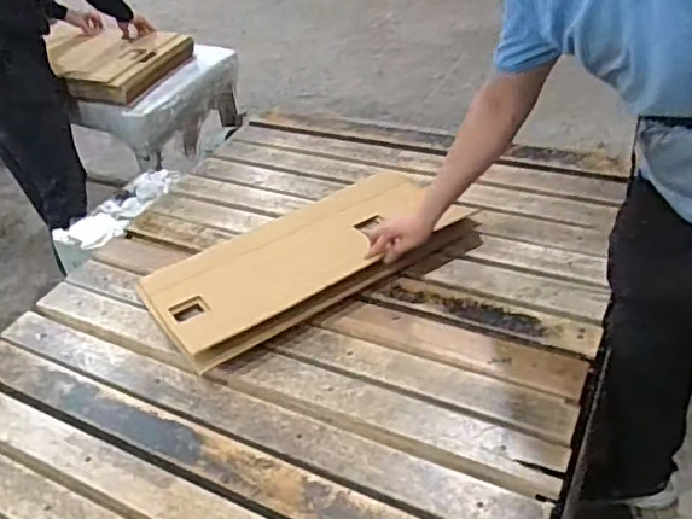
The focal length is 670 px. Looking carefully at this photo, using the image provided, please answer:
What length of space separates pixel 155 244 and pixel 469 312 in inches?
30.21

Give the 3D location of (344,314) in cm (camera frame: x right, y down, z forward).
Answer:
(-0.3, 11.3, 138.2)

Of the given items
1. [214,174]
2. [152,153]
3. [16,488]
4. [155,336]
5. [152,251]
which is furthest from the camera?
[152,153]

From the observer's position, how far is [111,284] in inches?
59.46

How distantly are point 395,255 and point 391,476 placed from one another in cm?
45.8

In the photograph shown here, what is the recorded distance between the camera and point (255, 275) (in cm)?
149.0

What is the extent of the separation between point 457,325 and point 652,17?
67.3 cm

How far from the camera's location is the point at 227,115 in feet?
7.50

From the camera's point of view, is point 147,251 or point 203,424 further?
point 147,251

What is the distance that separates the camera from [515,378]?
120.2 centimetres

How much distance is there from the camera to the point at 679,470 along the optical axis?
1.58 metres

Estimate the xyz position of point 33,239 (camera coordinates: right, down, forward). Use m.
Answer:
(-1.191, -0.076, 2.524)

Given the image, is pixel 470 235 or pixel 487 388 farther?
pixel 470 235

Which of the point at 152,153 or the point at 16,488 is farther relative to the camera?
the point at 152,153

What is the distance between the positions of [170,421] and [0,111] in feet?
3.71

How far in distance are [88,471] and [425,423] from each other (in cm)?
58.5

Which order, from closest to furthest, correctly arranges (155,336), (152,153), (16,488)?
(16,488), (155,336), (152,153)

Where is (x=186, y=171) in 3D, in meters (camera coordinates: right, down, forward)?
(-0.440, -0.242, 1.845)

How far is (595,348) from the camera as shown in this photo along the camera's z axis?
124.0 cm

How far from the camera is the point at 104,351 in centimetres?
135.8

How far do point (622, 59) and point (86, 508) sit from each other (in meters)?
1.06

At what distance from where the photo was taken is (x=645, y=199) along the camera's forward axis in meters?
1.15

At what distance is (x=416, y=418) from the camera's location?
3.843ft
